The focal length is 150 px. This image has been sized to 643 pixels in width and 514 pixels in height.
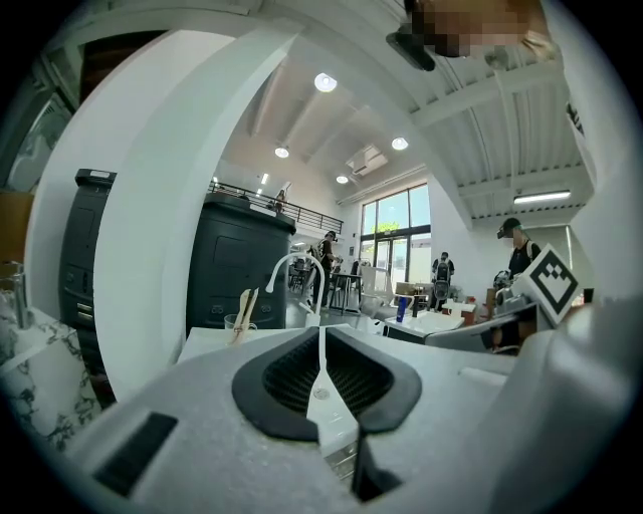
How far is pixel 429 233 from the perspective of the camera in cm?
442.8

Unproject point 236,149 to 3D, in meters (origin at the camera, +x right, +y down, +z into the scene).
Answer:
(-3.049, -3.793, 4.371)

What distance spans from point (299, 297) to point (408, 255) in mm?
3944

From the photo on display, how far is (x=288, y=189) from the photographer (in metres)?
5.767

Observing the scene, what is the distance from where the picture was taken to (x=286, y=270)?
837mm

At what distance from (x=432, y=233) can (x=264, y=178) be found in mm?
6172

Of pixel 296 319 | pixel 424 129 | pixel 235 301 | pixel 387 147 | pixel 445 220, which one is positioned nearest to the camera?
pixel 235 301

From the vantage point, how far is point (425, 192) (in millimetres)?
4572

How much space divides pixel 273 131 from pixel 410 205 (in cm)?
569.6

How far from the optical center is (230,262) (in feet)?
1.946

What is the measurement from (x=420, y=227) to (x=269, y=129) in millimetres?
6352

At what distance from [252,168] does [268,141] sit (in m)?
1.231

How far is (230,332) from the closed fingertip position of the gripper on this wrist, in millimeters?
462

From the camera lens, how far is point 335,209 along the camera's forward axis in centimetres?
711.3

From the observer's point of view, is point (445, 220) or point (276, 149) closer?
point (445, 220)

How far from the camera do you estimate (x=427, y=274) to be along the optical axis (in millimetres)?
4301

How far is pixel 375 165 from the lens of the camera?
5.193 metres

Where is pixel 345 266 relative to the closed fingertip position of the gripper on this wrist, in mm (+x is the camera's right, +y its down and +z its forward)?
(1020, 474, 6496)

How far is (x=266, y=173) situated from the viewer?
520.4cm

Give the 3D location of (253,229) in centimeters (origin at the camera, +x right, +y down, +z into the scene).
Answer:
(-31.7, -11.8, 66.8)

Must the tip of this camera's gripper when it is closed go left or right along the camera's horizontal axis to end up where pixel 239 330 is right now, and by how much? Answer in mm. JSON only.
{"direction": "left", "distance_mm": 263}

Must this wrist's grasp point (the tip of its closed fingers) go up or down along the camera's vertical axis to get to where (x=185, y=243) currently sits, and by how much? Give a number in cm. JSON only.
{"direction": "up", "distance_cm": 8.8}

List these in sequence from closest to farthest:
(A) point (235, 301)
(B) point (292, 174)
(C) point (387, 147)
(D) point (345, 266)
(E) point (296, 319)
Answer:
(A) point (235, 301)
(E) point (296, 319)
(C) point (387, 147)
(B) point (292, 174)
(D) point (345, 266)

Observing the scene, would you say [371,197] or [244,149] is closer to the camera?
[244,149]

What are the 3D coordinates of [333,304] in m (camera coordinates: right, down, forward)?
(0.237, 1.055, 3.088)

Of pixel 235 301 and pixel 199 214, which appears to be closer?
pixel 199 214

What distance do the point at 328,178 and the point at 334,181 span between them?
0.323 metres
